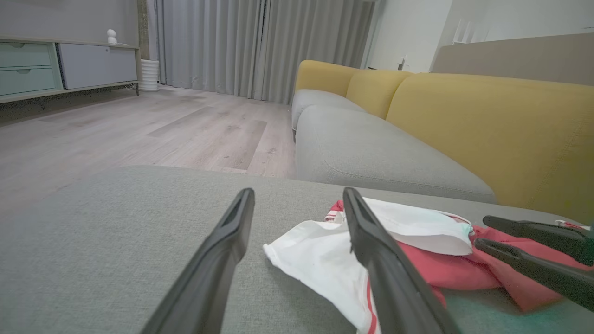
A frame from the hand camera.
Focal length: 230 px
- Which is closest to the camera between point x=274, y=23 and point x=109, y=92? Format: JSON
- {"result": "point x=109, y=92"}
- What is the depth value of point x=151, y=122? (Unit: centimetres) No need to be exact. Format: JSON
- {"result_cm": 169}
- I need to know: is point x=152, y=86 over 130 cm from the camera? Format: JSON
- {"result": true}
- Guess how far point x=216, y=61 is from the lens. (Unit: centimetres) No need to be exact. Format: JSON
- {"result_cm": 319}
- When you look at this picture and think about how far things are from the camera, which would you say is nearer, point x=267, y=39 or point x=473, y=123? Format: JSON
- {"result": "point x=473, y=123"}
